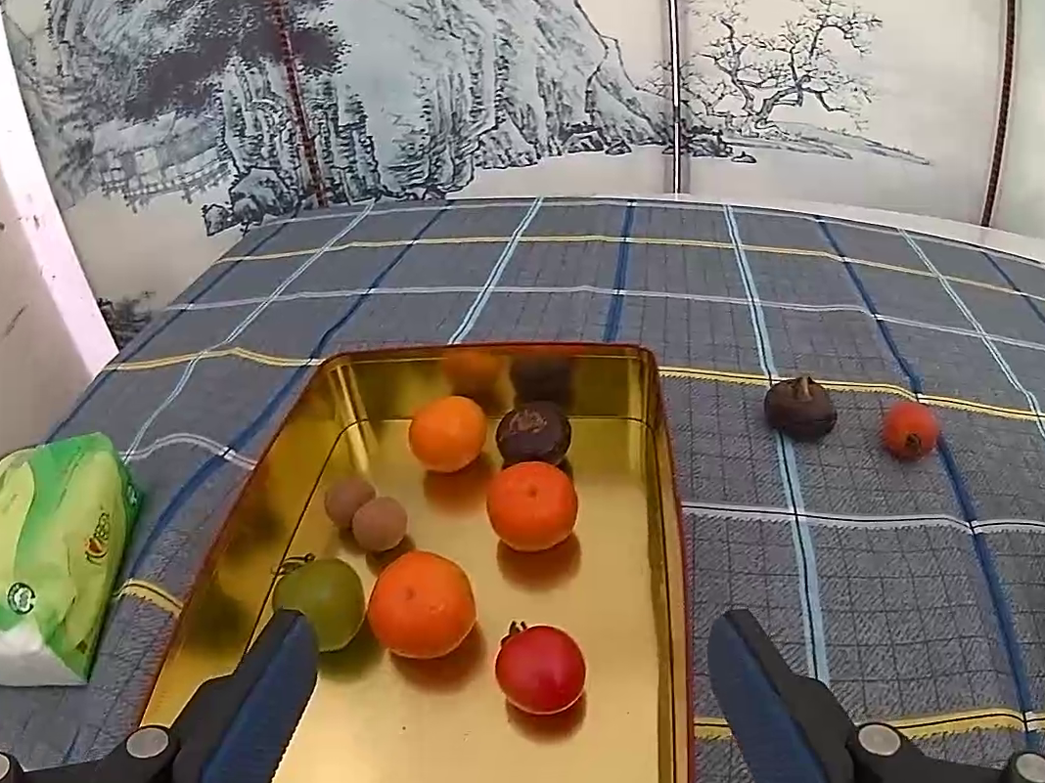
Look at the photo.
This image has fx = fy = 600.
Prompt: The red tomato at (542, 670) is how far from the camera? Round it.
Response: 8 inches

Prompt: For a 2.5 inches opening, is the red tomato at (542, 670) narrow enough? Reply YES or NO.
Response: YES

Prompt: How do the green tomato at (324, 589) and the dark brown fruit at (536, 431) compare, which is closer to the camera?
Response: the green tomato

